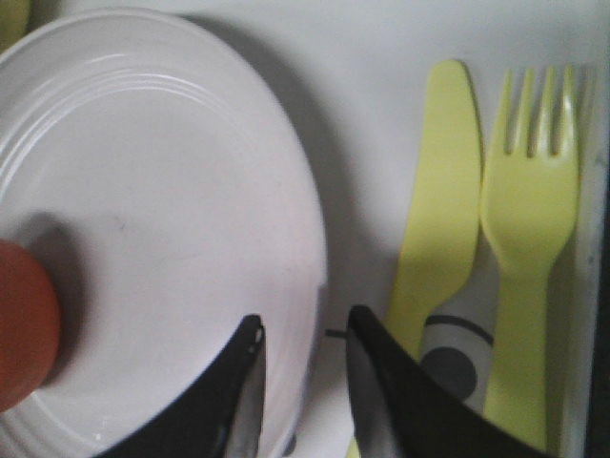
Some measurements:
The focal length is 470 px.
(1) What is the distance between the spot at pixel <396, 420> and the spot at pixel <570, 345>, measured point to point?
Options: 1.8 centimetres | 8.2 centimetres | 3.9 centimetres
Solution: 8.2 centimetres
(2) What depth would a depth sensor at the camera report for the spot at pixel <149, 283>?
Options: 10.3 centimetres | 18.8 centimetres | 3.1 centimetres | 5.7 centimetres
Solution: 18.8 centimetres
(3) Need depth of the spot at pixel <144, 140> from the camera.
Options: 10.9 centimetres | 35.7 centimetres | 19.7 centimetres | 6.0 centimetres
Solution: 19.7 centimetres
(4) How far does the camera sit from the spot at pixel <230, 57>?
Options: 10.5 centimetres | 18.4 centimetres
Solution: 18.4 centimetres
